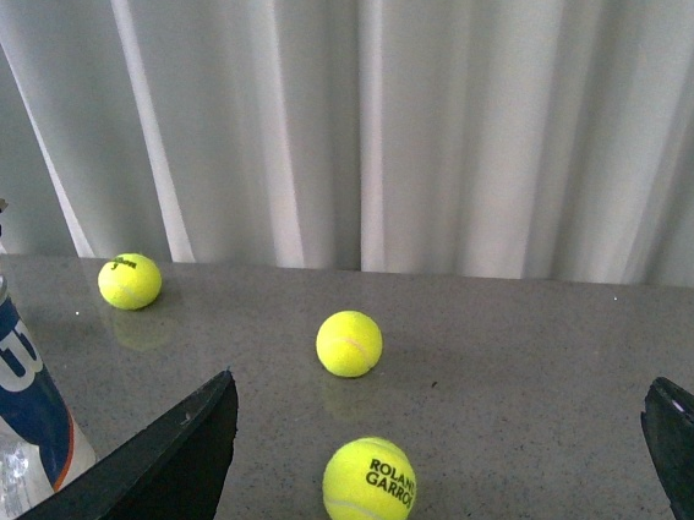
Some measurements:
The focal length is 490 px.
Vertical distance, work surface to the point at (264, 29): 32.0cm
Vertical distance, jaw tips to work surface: 27.6cm
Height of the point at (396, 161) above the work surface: 17.1cm
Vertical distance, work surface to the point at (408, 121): 22.1cm
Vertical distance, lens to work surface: 34.4cm
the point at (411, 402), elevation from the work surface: 0.0cm
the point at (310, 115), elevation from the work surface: 22.5cm
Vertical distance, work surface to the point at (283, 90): 25.5cm
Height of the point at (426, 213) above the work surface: 9.4cm
